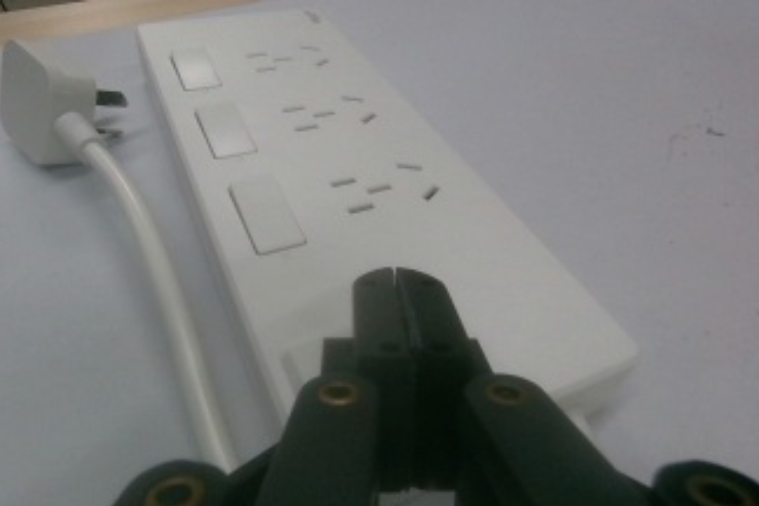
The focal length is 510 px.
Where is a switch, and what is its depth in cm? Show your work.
Position in the image: (265, 216)
Endpoints: (244, 225), (286, 205)
Span in the image = sqrt((286 - 244)^2 + (225 - 205)^2) = 47 px
True span ≈ 1.4 cm
Depth = focal length * true span / span in the image = 510 * 1.4 / 47 = 15.2 cm
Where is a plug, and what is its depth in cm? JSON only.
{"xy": [50, 90], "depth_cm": 16.8}
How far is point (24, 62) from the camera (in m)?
0.173
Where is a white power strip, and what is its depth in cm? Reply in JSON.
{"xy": [338, 195], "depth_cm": 15.2}
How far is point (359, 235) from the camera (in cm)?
14.1
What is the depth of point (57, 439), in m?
0.123
